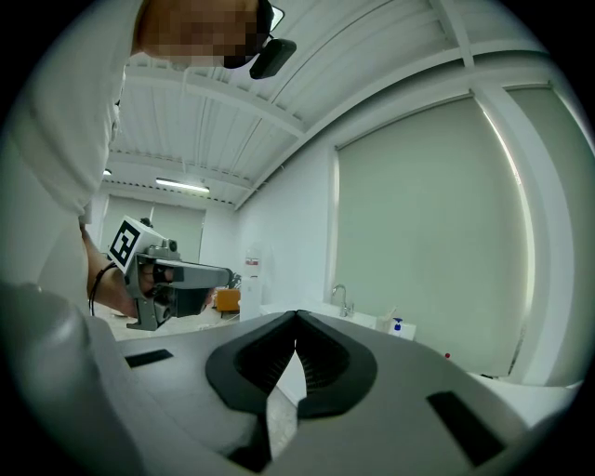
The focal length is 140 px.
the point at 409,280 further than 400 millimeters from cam Yes.
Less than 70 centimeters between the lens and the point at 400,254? No.
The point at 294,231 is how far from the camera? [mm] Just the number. 1838
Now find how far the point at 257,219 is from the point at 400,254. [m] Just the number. 2.764
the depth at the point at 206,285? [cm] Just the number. 16.9
